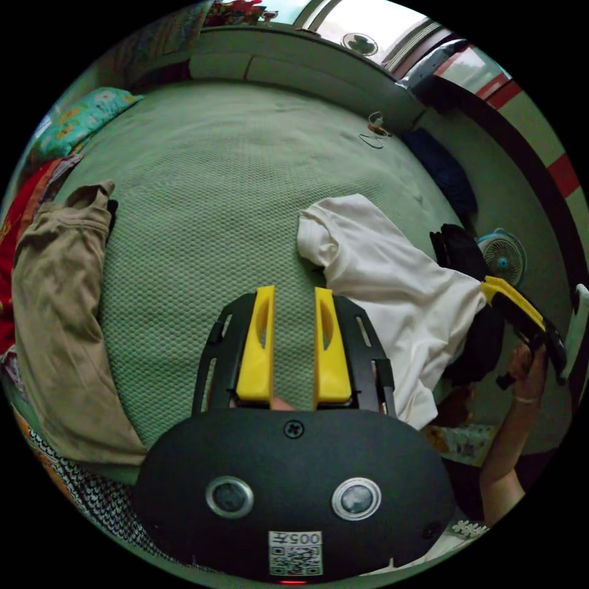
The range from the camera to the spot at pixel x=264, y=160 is 271 millimetres.
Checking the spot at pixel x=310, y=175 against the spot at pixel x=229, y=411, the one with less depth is the spot at pixel x=229, y=411.
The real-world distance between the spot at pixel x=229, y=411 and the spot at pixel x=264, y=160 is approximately 383 millimetres.
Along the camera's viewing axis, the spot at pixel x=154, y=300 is 162 millimetres out.
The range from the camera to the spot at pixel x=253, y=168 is 257 millimetres.
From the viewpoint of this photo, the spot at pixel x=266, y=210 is 244 millimetres away.
